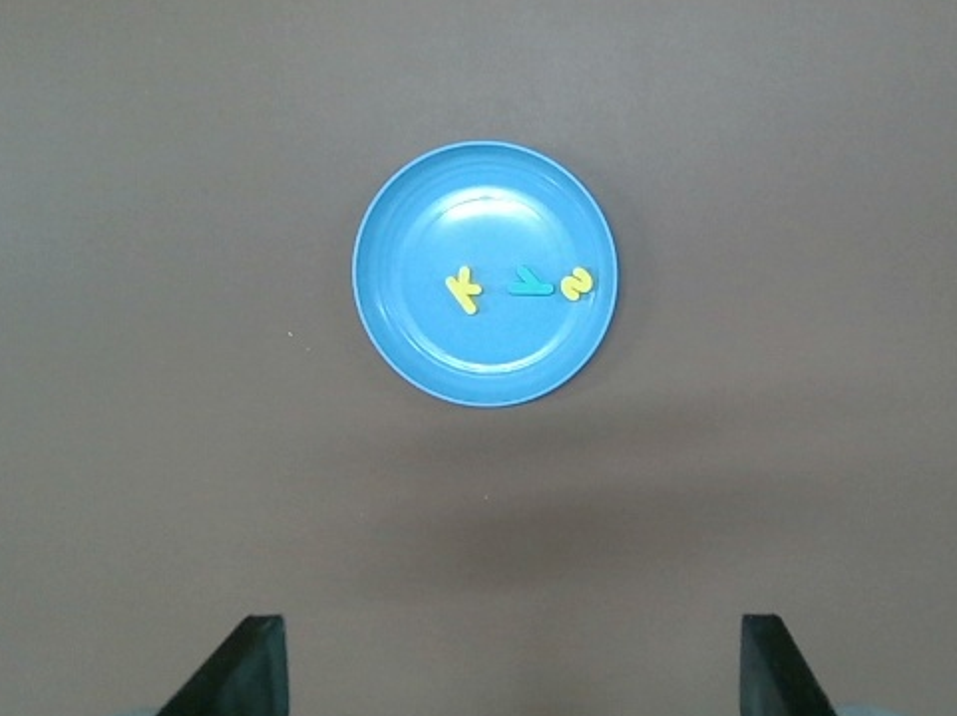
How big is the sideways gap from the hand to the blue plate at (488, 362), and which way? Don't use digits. left by five centimetres
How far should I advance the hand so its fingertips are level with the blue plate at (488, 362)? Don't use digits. forty-four centimetres
